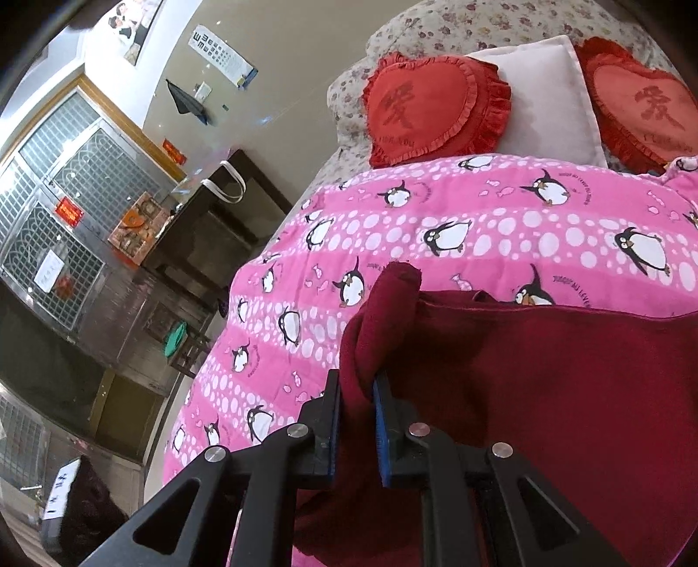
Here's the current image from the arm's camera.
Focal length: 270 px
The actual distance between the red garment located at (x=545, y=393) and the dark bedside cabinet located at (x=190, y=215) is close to 1.71 m.
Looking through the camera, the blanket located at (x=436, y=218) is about 0.27 m away.
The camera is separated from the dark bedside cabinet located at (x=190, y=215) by 1.31 m.
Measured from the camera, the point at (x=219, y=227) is 2.21 m away.
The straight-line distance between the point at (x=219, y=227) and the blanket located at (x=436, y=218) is 2.44 m.
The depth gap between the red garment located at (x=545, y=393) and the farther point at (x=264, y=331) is 0.28 m.
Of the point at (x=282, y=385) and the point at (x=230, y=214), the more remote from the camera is the point at (x=230, y=214).
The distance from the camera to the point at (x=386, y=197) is 0.32 m.
